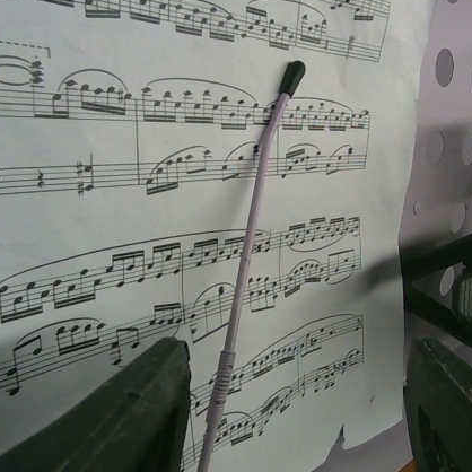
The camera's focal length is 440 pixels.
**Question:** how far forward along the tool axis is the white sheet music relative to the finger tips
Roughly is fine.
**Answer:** Something like 5 centimeters.

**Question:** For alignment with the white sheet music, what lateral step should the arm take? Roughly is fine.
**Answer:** It's 5 centimeters left.

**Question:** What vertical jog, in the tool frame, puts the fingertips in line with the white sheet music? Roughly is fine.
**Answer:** About 6 centimeters up.

